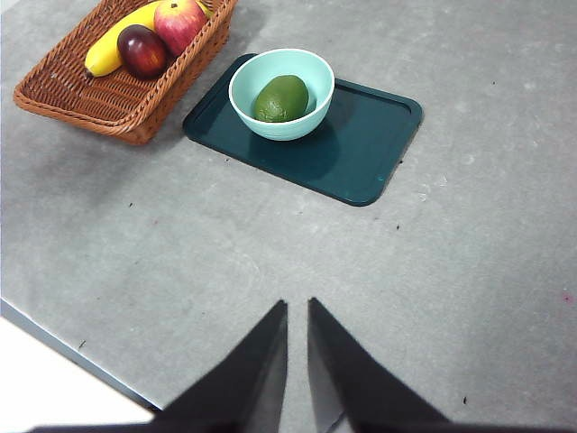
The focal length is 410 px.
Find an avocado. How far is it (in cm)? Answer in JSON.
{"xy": [280, 98], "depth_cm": 45.9}
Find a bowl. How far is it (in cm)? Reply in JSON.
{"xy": [312, 69], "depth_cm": 48.4}
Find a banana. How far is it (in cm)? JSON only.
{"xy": [113, 48], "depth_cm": 54.1}
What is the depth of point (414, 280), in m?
0.387
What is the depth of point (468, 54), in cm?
53.4
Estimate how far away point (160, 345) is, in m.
0.383
